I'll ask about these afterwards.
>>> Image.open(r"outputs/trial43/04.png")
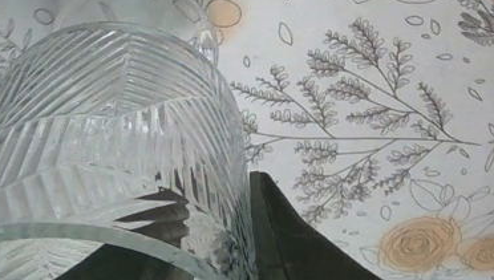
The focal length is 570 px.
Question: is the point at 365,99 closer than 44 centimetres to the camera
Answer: Yes

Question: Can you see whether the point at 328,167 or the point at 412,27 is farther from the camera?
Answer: The point at 328,167

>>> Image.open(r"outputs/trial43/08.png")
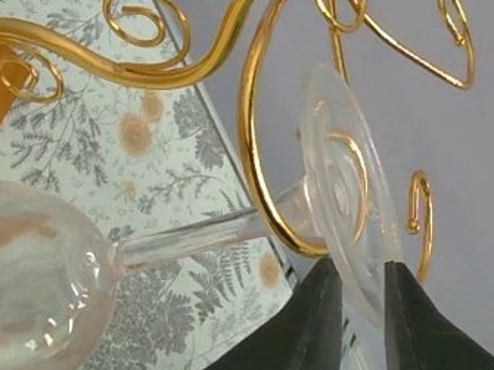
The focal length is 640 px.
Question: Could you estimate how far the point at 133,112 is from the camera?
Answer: Roughly 60.8 centimetres

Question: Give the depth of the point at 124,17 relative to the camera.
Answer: Roughly 61.9 centimetres

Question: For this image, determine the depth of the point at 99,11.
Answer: Roughly 59.5 centimetres

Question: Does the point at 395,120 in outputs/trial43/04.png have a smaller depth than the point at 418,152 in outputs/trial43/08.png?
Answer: Yes

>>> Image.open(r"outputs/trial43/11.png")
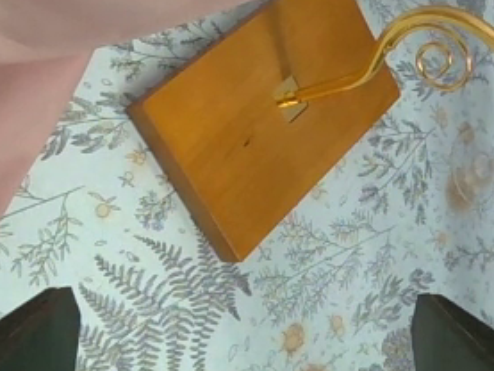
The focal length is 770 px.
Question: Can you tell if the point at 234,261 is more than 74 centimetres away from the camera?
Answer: No

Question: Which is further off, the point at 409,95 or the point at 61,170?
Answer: The point at 409,95

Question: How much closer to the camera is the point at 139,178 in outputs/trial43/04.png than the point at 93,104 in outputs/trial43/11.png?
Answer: 35.3 centimetres

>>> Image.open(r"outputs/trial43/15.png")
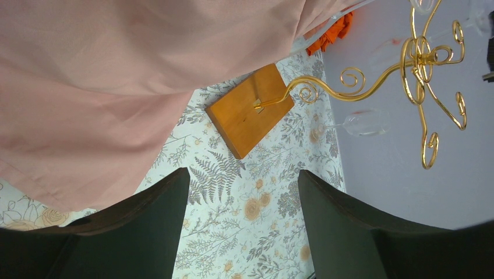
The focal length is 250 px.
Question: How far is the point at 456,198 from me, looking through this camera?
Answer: Roughly 63.1 centimetres

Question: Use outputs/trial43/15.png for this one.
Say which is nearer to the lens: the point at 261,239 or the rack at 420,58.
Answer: The rack at 420,58

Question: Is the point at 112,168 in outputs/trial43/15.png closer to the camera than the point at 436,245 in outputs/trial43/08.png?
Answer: Yes

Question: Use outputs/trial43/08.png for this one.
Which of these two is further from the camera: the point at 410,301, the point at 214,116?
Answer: The point at 214,116

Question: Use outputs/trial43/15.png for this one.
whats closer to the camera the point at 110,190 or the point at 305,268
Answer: The point at 110,190

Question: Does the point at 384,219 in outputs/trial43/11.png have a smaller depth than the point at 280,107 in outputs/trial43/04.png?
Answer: No

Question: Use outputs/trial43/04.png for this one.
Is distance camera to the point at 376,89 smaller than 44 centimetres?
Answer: Yes

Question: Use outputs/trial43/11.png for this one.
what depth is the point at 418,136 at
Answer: Roughly 64.9 centimetres

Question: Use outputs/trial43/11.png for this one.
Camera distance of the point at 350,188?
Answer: Roughly 58.9 centimetres

